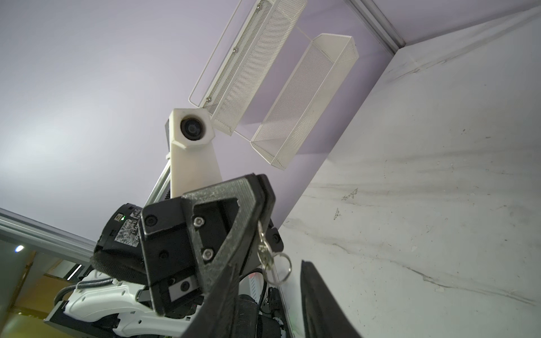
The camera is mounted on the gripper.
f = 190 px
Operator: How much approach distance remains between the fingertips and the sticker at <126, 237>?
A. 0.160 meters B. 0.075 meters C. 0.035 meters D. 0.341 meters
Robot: B
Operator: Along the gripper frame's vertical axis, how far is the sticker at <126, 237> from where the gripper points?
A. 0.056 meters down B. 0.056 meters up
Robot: A
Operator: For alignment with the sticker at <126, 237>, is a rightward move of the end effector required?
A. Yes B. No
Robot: B
